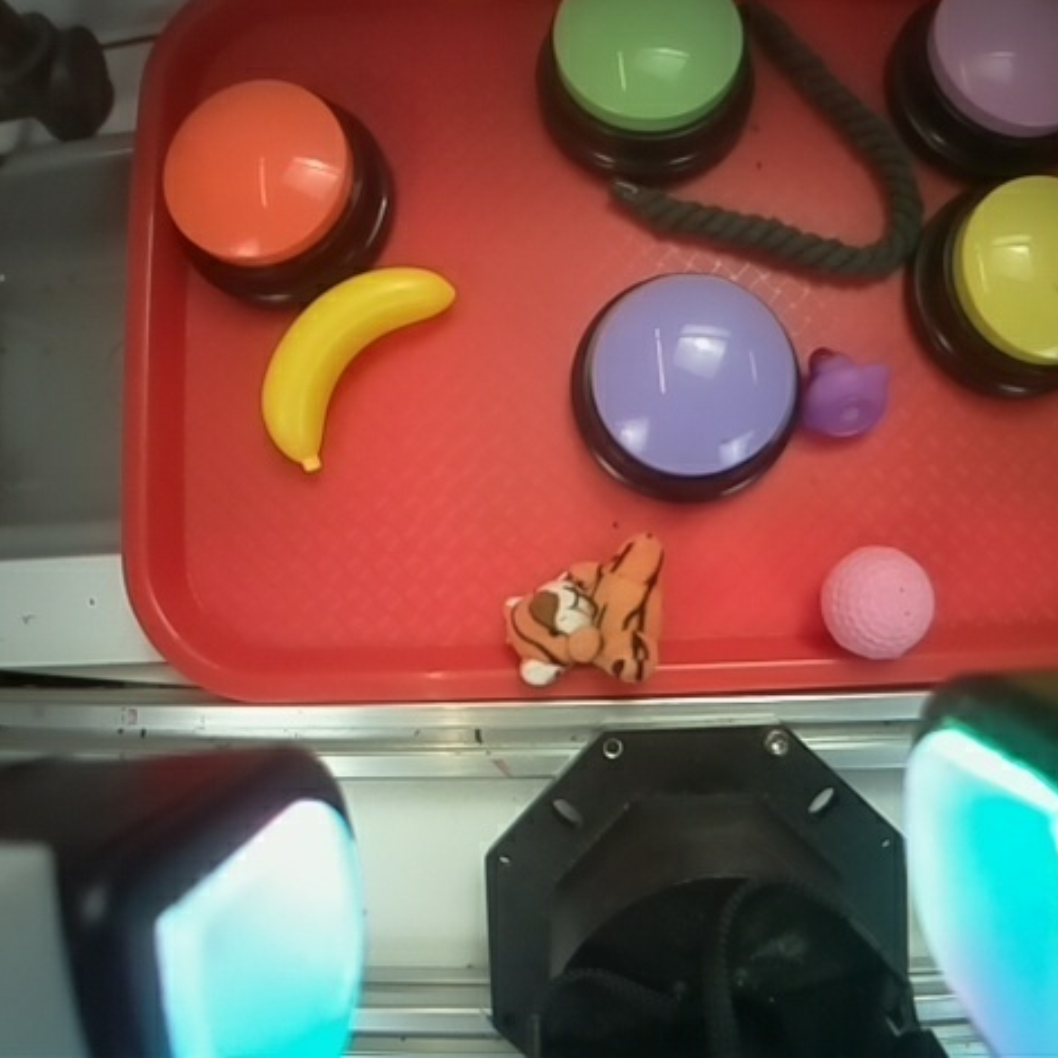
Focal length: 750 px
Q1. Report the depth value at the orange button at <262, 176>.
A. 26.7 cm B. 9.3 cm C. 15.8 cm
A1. A

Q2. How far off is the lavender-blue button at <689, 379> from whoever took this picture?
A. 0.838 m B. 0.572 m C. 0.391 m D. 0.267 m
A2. D

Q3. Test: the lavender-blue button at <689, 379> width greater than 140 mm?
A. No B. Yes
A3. A

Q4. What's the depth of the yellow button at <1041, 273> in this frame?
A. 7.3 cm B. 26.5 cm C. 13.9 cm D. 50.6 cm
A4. B

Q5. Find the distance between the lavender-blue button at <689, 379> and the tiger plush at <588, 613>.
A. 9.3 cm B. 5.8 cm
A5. A

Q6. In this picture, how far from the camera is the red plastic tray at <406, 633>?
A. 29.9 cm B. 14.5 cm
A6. A

